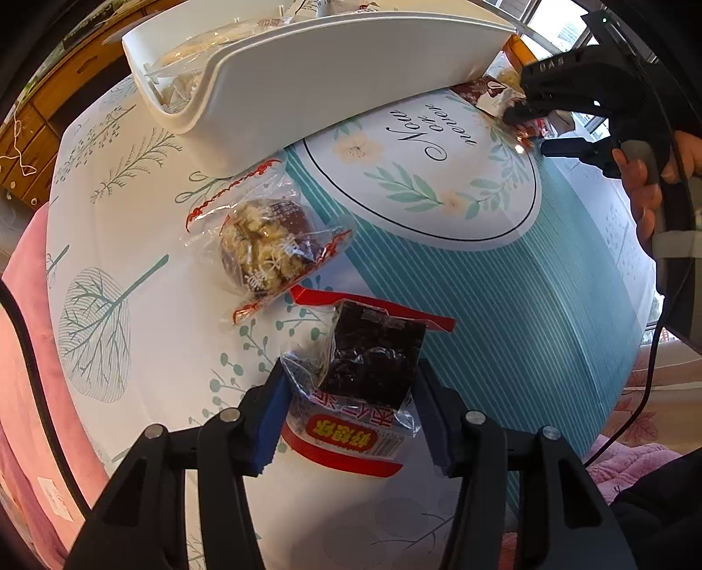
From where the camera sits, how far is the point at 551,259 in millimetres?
156

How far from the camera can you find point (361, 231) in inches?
5.74

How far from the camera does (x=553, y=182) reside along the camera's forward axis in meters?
0.176

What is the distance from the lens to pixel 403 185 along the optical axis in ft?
0.510

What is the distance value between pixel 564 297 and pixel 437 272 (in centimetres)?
10.9

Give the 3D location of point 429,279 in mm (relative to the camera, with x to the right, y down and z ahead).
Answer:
(44, -10, 143)

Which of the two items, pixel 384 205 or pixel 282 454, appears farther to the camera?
pixel 384 205

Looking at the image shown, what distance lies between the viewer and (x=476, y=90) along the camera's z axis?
0.184m

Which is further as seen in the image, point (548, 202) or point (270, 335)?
point (548, 202)

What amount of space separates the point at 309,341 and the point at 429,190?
0.117m

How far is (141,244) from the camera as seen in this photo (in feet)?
0.438

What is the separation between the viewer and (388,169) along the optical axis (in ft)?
0.516

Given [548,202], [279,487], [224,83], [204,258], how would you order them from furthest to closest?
[548,202]
[204,258]
[279,487]
[224,83]

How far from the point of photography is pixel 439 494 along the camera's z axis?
0.117 meters

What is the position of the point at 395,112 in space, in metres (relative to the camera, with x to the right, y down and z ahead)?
(0.036, -0.144, 0.172)

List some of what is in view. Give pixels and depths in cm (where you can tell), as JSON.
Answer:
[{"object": "round brown nut snack", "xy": [268, 244], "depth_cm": 10.8}, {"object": "white bin", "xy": [307, 69], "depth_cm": 9.7}, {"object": "pink seat", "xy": [48, 322]}, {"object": "teal striped panel", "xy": [504, 307], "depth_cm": 14.4}]

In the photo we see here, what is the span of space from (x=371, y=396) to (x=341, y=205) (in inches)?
4.06

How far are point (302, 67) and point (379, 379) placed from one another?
15.2 centimetres
